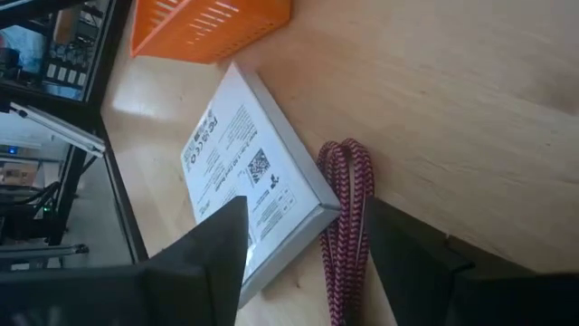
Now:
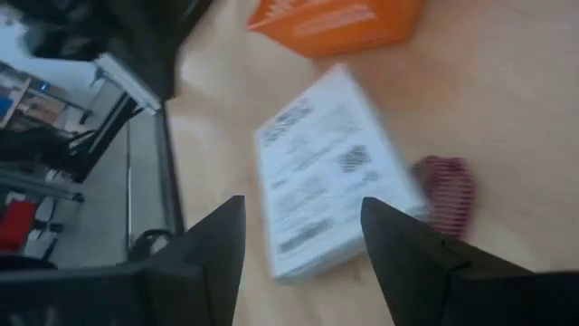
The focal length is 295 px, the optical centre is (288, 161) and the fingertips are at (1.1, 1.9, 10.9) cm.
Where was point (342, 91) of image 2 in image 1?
[239, 93]
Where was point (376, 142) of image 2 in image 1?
[273, 143]
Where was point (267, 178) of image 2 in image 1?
[195, 204]
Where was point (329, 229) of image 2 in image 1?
[253, 245]
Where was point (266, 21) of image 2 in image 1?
[143, 43]
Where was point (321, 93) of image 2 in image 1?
[222, 101]
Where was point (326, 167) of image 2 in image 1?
[238, 181]
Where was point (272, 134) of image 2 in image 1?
[192, 155]
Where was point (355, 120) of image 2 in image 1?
[252, 124]
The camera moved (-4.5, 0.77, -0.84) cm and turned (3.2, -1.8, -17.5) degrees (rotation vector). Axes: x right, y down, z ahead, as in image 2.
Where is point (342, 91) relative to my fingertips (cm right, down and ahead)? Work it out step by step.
Same point in image 1: (239, 93)
Lens distortion: small
Without the rotation = (239, 93) rotated by (-3.2, 1.8, 17.5) degrees = (269, 100)
Parallax in x = 269 - 342 = -73 px
Pixels from centre = 269 - 288 = -19 px
Depth = (focal length · move right - pixels from centre · move ahead) / parallax = (295 · (-4.5) - (-19) · (-0.84)) / (-73) = (-1327.5 - 15.96) / (-73) = -1343.46 / (-73) = 18.4 cm
Right of the camera = (x - centre x) · depth / focal length = (342 - 288) · 18.4 / 295 = 3.4 cm
Down from the camera = (y - centre y) · depth / focal length = (91 - 161) · 18.4 / 295 = -4.4 cm
From the fingertips = (right, down, depth) - fingertips = (3.4, -4.4, 18.4) - (1.1, 1.9, 10.9) = (2.3, -6.3, 7.5) cm
Between the fingers? no
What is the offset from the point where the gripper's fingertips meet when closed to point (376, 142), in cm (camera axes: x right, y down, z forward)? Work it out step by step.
Same point in image 1: (273, 143)
Lens distortion: small
Without the rotation = (273, 143) rotated by (-3.2, 1.8, 17.5) degrees = (286, 157)
Parallax in x = 286 - 376 = -90 px
Pixels from centre = 286 - 288 = -2 px
Depth = (focal length · move right - pixels from centre · move ahead) / parallax = (295 · (-4.5) - (-2) · (-0.84)) / (-90) = (-1327.5 - 1.68) / (-90) = -1329.18 / (-90) = 14.8 cm
Right of the camera = (x - centre x) · depth / focal length = (376 - 288) · 14.8 / 295 = 4.4 cm
Down from the camera = (y - centre y) · depth / focal length = (142 - 161) · 14.8 / 295 = -1.0 cm
From the fingertips = (right, down, depth) - fingertips = (4.4, -1.0, 14.8) - (1.1, 1.9, 10.9) = (3.3, -2.9, 3.9) cm
Between the fingers? no
